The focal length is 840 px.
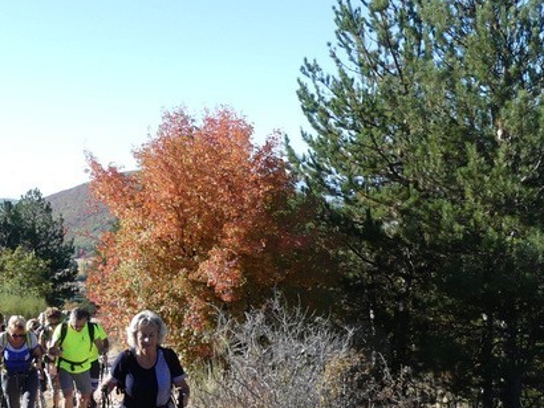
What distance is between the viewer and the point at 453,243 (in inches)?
578

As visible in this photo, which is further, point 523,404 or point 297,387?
point 523,404

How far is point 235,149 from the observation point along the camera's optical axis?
1362cm

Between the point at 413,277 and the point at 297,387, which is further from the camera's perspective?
the point at 413,277

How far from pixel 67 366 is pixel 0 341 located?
3.08 ft

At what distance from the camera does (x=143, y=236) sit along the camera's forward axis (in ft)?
43.6

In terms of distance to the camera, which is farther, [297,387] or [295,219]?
[295,219]

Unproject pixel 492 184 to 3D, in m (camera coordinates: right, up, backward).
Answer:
(3.58, 0.28, -13.98)

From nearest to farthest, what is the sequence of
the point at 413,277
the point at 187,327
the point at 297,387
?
the point at 297,387 < the point at 187,327 < the point at 413,277

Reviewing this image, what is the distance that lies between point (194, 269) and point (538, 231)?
5.59m

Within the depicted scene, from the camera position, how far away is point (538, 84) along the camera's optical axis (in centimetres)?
1488

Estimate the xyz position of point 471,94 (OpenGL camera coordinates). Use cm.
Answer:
(331, 177, -1450)

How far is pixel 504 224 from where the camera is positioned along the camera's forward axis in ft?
46.6

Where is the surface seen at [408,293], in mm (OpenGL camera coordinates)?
(2538, -1688, -15745)

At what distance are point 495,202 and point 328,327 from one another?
156 inches

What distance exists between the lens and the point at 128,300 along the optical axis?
13770 millimetres

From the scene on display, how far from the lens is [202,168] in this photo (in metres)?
13.4

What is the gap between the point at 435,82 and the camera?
47.3 ft

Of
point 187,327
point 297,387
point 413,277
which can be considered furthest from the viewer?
point 413,277

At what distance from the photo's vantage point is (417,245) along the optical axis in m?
15.2

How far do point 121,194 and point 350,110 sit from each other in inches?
182

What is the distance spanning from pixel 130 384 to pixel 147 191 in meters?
7.41

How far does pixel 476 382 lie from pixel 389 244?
3.28 m
